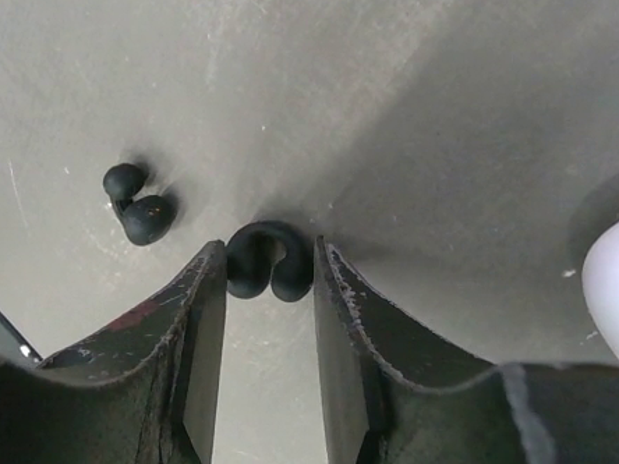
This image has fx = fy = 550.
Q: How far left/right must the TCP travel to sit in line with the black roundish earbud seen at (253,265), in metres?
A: My estimate is 0.005 meters to the left.
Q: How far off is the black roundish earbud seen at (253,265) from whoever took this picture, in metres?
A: It's roughly 0.151 meters from the lens.
